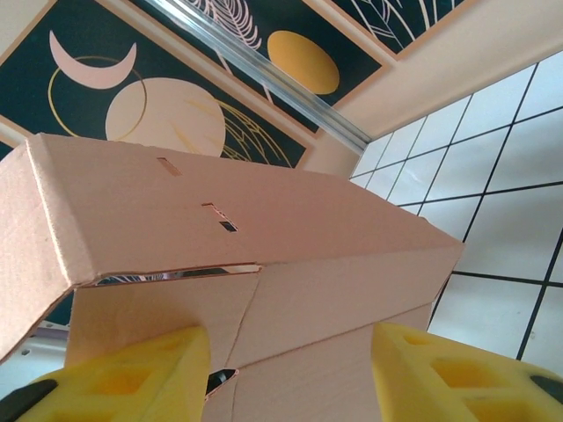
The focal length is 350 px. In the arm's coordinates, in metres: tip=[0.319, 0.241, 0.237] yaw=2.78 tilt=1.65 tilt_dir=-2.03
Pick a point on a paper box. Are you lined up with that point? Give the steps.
Paper box: at (323, 259)
Going straight down, the gripper lands at: (288, 342)
Error right in the image ≈ 0.019 m
Error up in the image ≈ 0.020 m
Image right, in the arm's axes = (cos(yaw), sin(yaw)) = (cos(2.78), sin(2.78)) = (-0.935, 0.354)
Image up, in the arm's axes = (-sin(yaw), cos(yaw)) = (-0.354, -0.935)
Move = error right · image right + error up · image up = 0.019 · (-0.935, 0.354) + 0.020 · (-0.354, -0.935) = (-0.025, -0.012) m
Goal = tip + move = (0.319, 0.241) + (-0.025, -0.012) = (0.294, 0.229) m
Distance to move = √((-0.025)² + (-0.012)²) = 0.028 m
Lined up (within 0.02 m)? 0.028 ≥ 0.02, so no
